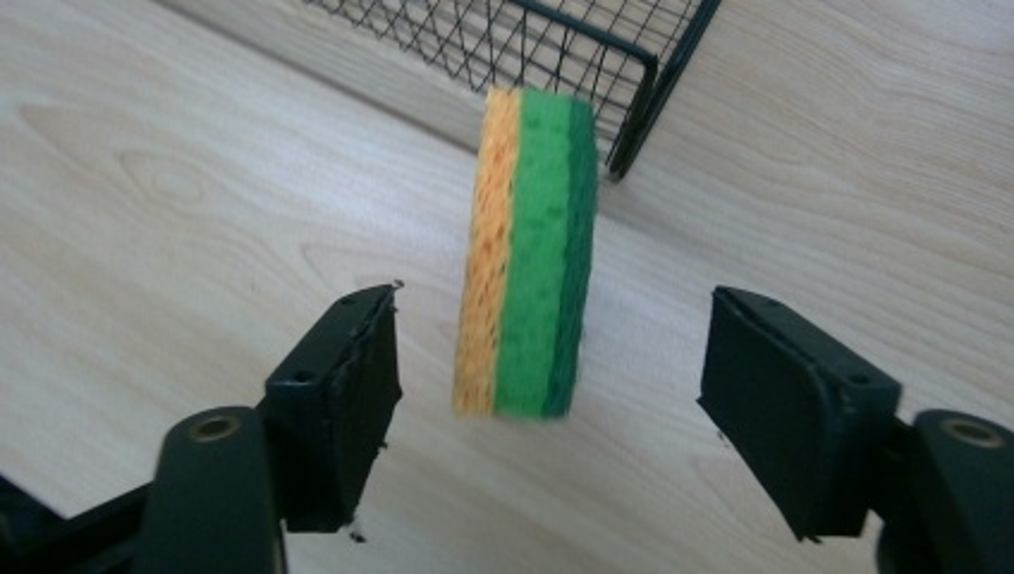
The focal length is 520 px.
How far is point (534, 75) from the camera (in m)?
0.229
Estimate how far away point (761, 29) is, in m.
0.230
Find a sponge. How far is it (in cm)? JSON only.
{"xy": [536, 180], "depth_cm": 10.8}
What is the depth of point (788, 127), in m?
0.219
